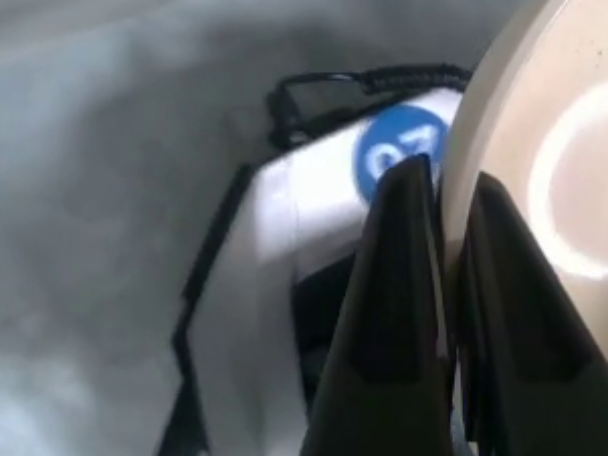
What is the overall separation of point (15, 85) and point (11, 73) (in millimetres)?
12

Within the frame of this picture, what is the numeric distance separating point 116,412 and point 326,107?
0.422m

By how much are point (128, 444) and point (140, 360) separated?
0.319 feet

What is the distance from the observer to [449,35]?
775 mm

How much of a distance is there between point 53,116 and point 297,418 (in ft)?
1.286

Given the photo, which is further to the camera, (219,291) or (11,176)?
(11,176)

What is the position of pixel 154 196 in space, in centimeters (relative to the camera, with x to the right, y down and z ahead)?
(-15.6, -3.4, 73.1)

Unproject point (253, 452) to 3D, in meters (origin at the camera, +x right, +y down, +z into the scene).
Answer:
(-0.040, 0.186, 0.560)

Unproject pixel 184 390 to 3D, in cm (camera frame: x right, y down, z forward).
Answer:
(-9.4, 13.2, 55.6)

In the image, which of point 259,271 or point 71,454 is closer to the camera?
point 259,271

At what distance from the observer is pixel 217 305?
1.775 ft

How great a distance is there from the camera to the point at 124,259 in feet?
2.404

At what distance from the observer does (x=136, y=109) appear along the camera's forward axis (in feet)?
2.341

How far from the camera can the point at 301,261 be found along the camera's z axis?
539 millimetres

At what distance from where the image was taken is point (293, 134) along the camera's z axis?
55.6 centimetres

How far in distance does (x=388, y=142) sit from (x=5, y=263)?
1.379ft

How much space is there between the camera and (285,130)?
1.825 feet

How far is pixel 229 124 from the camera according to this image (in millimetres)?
736

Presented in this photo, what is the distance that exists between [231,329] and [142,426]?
0.938 feet

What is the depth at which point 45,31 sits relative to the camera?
1.777 feet

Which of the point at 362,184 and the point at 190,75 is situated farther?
the point at 190,75
